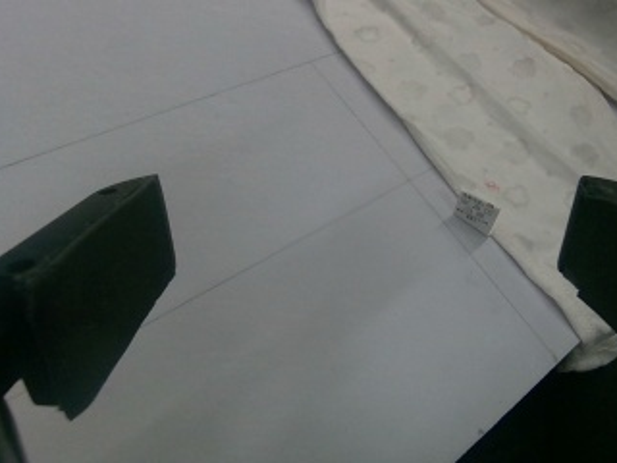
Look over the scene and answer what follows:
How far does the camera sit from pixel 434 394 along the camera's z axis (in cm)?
16.3

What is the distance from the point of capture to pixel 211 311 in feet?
0.555

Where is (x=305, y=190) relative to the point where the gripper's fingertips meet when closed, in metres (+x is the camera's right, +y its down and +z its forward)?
(-0.013, -0.015, 0.094)

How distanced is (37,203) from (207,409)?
0.111 metres

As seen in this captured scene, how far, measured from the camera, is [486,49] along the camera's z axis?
0.851ft

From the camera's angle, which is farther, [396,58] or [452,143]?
[396,58]

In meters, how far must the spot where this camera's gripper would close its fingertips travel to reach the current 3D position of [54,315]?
0.068

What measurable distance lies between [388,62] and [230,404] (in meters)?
0.201

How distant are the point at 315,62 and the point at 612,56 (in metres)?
0.210

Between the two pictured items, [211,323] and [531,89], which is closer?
[211,323]

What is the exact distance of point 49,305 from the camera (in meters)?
0.061

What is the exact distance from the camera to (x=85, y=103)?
0.682ft

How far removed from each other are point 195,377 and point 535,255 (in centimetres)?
16.2

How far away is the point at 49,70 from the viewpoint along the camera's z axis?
0.702ft

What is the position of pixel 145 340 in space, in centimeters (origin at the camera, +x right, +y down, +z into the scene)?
(-6.1, 4.1, 16.1)

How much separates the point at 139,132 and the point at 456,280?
0.538 feet

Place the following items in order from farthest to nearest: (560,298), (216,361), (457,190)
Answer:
(457,190), (560,298), (216,361)

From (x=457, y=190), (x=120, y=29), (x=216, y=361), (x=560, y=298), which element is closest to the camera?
(x=216, y=361)

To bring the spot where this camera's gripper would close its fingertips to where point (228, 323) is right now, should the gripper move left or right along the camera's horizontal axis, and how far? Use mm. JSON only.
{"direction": "left", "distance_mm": 44}

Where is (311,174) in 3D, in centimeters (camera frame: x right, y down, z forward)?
(0.2, -2.8, 20.5)

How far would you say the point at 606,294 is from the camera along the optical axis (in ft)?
0.253

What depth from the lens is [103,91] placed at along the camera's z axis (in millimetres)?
212

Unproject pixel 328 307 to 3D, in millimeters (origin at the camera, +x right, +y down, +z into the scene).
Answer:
(9, 32, 175)

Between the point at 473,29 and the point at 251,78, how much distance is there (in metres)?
0.151

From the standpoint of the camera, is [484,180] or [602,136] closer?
[484,180]

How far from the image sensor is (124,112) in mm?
208

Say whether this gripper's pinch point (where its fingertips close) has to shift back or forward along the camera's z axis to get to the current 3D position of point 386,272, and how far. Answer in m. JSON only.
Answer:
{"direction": "forward", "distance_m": 0.078}
